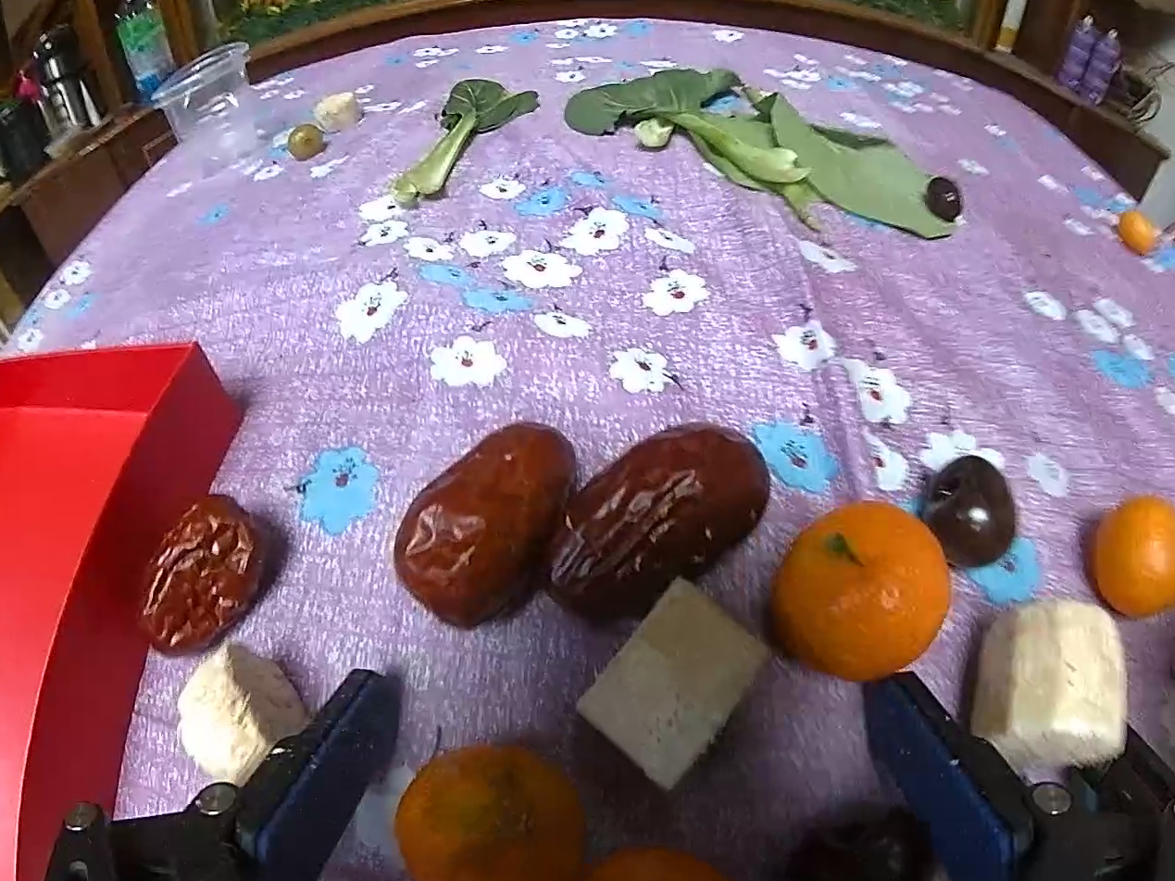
**Question:** how long the pale cane cube is? Answer in a sentence.
**Answer:** The longest side of the pale cane cube is approximately 30 mm.

**Question:** How wide is the pale cane cube, so I know how far to open the claw? Answer in a sentence.
**Answer:** For the pale cane cube, the width is 21 mm.

**Question:** From where this photo was taken, how far away is the dark plum? Answer in a sentence.
**Answer:** Along the camera's viewing axis, the dark plum is 80 mm out.

